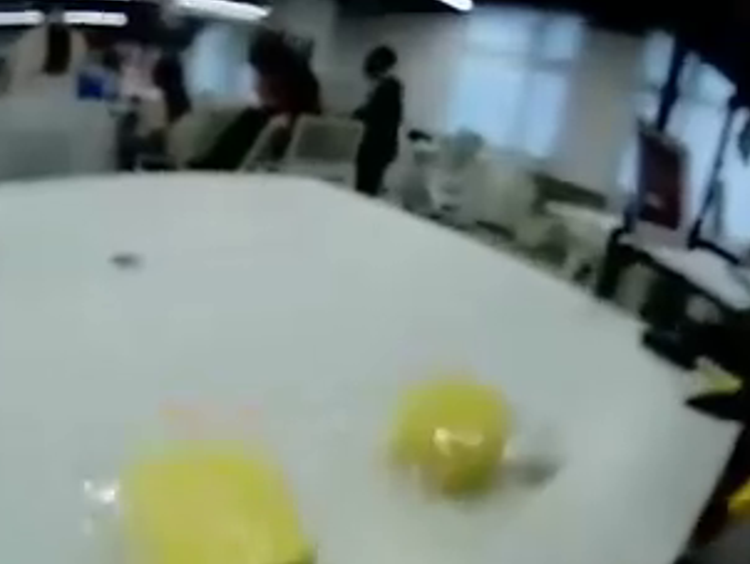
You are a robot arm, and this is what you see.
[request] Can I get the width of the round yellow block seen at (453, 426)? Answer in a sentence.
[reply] The width across the round yellow block seen at (453, 426) works out to 7 centimetres.
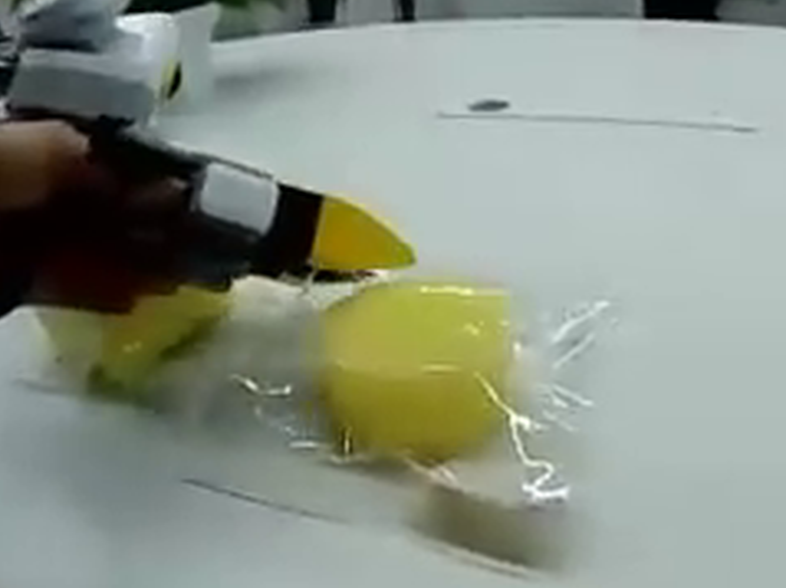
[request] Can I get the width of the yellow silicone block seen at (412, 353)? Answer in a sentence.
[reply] The width across the yellow silicone block seen at (412, 353) works out to 7 centimetres.
